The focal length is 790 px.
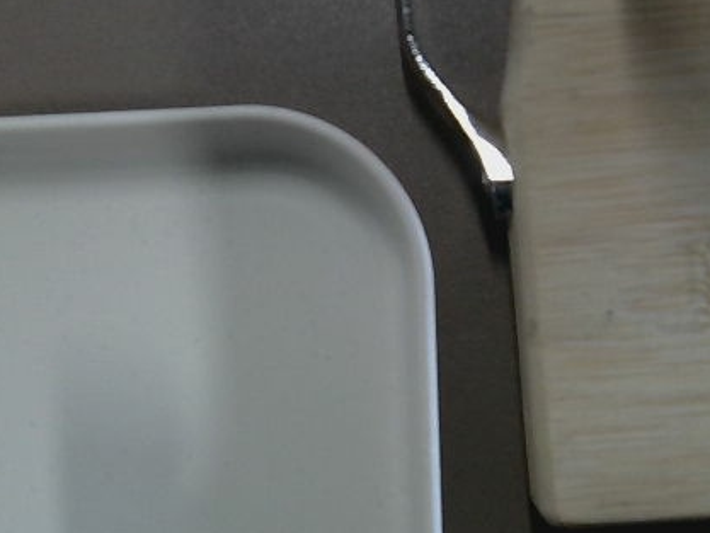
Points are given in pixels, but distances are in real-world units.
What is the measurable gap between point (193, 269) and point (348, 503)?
0.06 m

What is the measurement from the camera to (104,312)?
16.1 centimetres

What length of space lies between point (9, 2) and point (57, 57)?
15mm

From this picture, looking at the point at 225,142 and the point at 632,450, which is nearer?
the point at 632,450

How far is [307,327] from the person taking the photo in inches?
6.22

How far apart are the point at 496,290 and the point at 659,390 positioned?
36 mm

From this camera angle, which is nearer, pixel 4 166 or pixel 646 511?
pixel 646 511

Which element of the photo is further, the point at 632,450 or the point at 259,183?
the point at 259,183

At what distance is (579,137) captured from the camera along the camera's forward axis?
143 millimetres

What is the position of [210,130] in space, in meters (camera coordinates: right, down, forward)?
(-0.030, -0.028, 0.163)

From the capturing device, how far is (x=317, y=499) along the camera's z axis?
0.512 feet

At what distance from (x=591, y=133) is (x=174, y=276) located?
0.09 metres

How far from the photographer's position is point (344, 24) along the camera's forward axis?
0.534ft

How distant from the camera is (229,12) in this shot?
0.540ft

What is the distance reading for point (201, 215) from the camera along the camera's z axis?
0.528 ft

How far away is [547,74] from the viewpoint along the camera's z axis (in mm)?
144

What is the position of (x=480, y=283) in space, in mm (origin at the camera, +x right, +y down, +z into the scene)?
(25, 3, 158)

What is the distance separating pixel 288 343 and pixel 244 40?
2.47 inches

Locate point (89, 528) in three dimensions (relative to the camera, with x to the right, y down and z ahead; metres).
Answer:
(-0.054, 0.053, 0.159)

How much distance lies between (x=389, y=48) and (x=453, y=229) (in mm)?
39

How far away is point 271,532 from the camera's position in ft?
0.51
